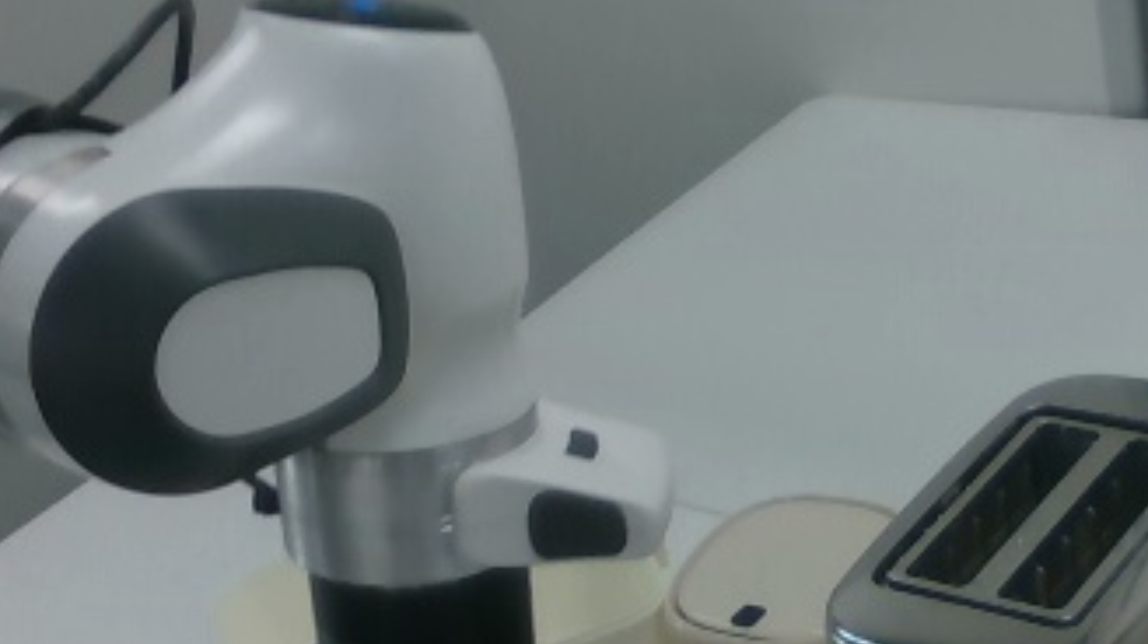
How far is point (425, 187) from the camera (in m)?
0.630
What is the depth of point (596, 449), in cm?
70.0
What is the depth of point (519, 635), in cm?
71.9
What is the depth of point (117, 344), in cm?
56.9
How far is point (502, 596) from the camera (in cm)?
70.5
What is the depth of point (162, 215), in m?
0.576
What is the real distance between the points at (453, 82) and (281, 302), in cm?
9.0
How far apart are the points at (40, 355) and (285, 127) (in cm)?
9.5
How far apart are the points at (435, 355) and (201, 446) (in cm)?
9.0
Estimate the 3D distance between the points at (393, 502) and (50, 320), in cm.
13.3
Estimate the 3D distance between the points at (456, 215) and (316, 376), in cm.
7.1
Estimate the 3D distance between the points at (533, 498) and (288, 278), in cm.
12.2
